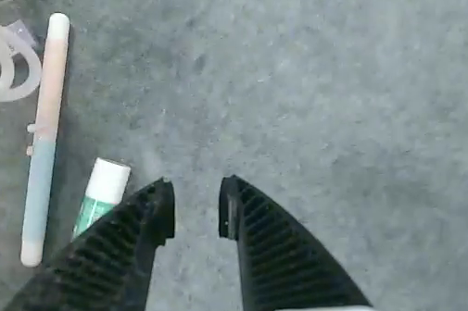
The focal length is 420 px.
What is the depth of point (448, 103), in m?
0.255
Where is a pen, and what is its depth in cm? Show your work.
Pixel: (42, 137)
Edge pixels: (26, 264), (57, 13)
Apparent size = √((57 − 26)² + (264 − 13)²) = 253 px
Actual size ≈ 14.1 cm
Depth = focal length × actual size ÷ apparent size = 420 × 14.1 ÷ 253 = 23.4 cm
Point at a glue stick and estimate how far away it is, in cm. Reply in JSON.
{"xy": [101, 192], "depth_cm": 22.7}
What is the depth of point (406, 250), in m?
0.250
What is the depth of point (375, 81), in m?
0.252
